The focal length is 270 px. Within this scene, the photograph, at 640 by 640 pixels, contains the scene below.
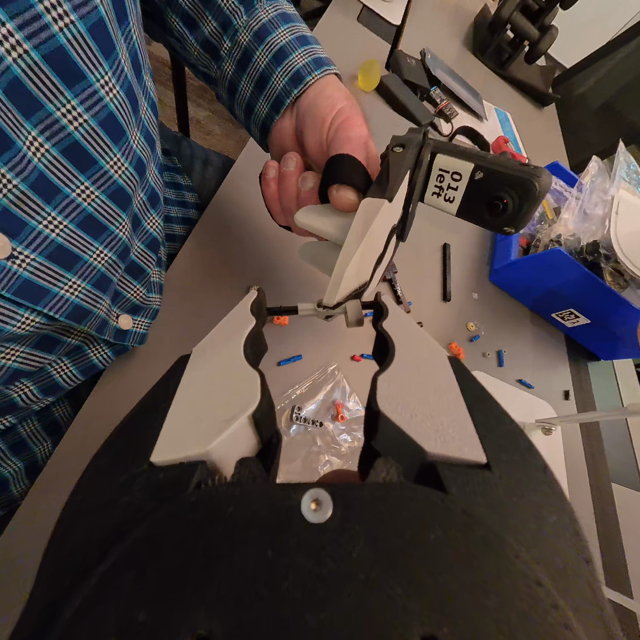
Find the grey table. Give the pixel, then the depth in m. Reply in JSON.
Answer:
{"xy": [214, 270], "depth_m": 0.274}

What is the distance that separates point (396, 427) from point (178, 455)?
0.05 m

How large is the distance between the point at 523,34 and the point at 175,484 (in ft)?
4.04

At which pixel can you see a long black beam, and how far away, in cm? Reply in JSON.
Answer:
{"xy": [446, 272], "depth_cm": 38.9}

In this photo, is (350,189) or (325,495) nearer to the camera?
(325,495)

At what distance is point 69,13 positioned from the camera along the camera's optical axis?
10.9cm

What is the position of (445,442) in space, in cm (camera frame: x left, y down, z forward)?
(-3.0, 2.9, 6.4)

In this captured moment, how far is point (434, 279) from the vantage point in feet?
1.27

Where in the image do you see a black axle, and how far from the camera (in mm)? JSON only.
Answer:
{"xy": [280, 308], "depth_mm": 137}

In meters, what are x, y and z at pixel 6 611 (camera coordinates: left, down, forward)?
(0.183, 0.170, 0.157)

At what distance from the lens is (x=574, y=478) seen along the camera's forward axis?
0.35 m

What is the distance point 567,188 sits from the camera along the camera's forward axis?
432 millimetres

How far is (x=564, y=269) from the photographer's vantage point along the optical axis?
0.35 m

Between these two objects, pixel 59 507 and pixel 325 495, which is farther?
pixel 59 507

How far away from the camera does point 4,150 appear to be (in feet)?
0.34

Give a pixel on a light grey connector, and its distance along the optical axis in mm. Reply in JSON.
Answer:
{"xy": [306, 309], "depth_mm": 137}

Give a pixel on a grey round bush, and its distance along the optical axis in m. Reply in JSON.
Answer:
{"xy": [354, 313], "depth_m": 0.136}

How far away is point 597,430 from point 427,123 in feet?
1.97

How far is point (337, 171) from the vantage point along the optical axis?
0.16 metres

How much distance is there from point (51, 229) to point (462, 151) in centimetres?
25.4

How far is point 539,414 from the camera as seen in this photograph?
36.2 cm

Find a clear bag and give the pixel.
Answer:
(322, 415)

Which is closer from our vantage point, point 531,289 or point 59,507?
point 59,507
